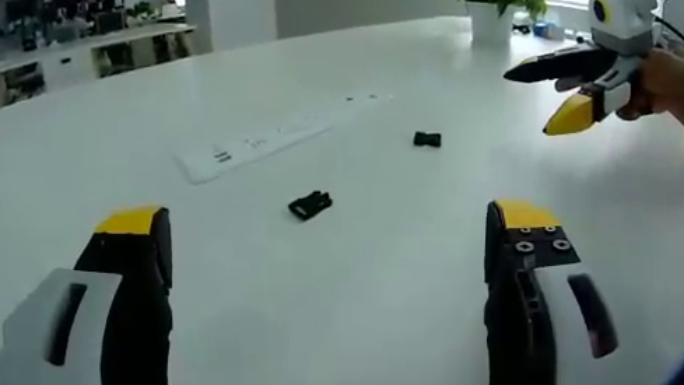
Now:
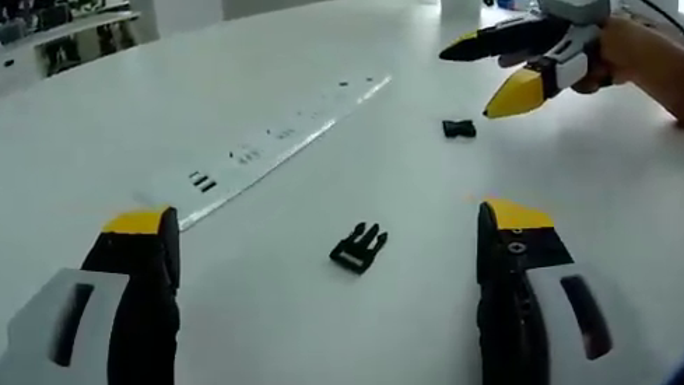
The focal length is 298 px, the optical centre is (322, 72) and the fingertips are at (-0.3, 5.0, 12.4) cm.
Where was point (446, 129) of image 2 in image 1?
[417, 139]
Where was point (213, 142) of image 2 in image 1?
[230, 142]
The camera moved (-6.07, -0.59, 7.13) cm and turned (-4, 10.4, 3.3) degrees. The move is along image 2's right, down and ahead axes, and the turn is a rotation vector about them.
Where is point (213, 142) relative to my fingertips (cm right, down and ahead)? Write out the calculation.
In image 1: (230, 142)
Lens distortion: too large to triangulate
Estimated depth ≈ 24.8 cm
Right of the camera ≈ -9.7 cm
Down from the camera ≈ 6.2 cm
From the fingertips = (right, down, depth) - fingertips = (-9.7, 6.2, 24.8) - (-0.3, 5.0, 12.4) = (-9.4, 1.2, 12.4) cm
If I closed now, would that point be between the fingertips? no
